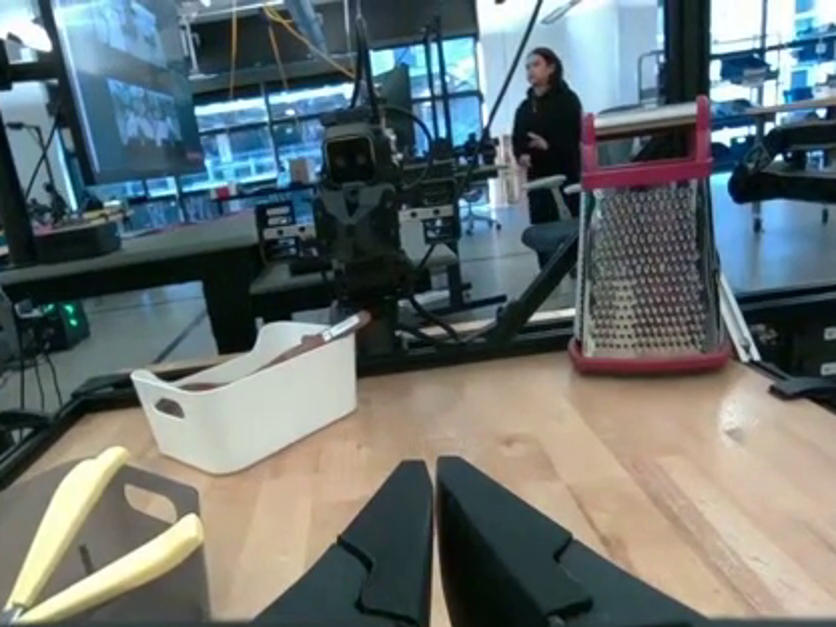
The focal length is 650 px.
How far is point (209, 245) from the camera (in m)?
1.096
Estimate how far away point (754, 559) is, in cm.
36.3
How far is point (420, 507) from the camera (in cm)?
8.4
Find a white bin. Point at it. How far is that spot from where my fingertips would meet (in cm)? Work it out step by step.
Where the fingertips would meet: at (424, 480), depth ≈ 11.0 cm
White bin: at (245, 419), depth ≈ 56.3 cm
Ahead = object depth - fingertip depth = 56.3 - 11.0 = 45.3 cm
Right of the fingertips ≈ -11.3 cm
Down from the fingertips ≈ 2.6 cm
Straight-line distance = √(ahead² + right² + down²) = √(45.3² + (-11.3)² + 2.6²) = 46.8 cm
